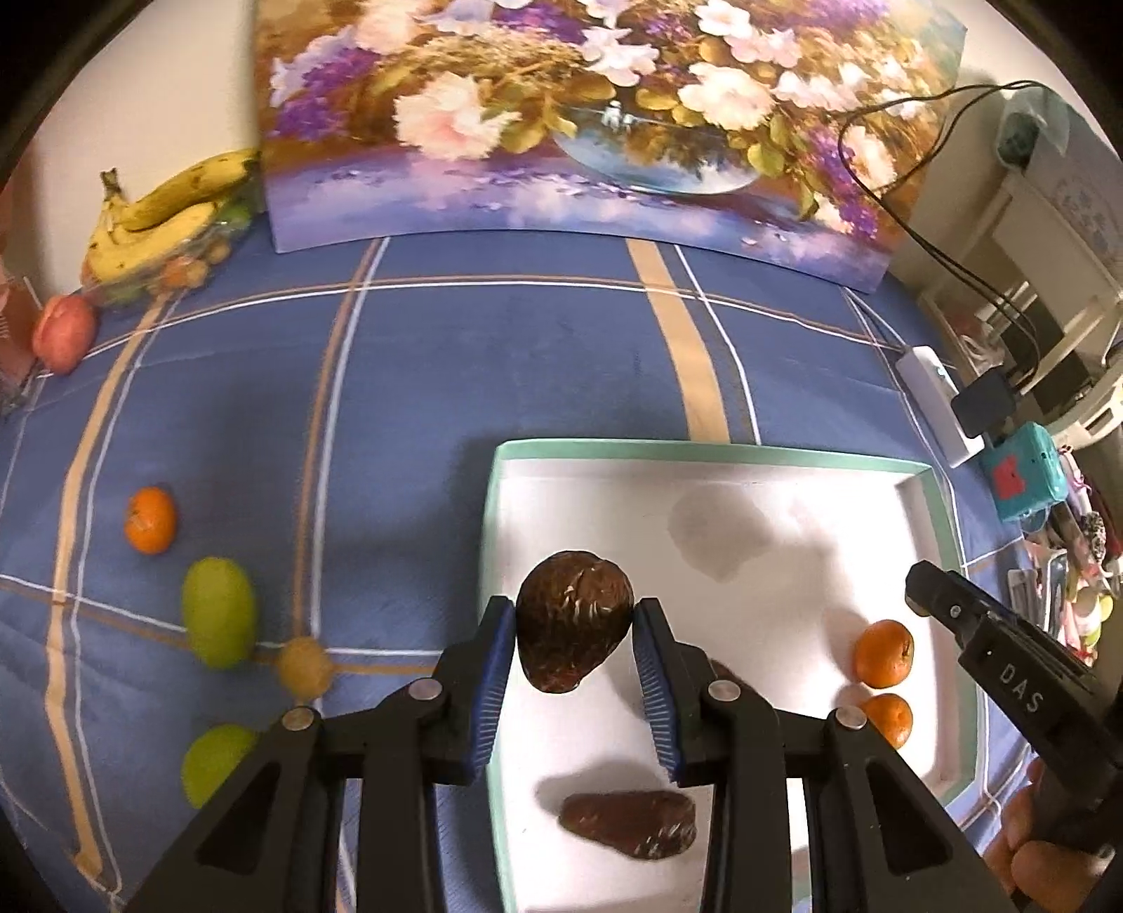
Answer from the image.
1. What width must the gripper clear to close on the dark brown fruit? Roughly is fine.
4 centimetres.
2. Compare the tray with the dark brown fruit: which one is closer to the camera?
The dark brown fruit.
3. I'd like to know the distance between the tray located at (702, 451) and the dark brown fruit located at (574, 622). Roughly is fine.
12 centimetres.
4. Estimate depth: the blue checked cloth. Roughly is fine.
23 centimetres.
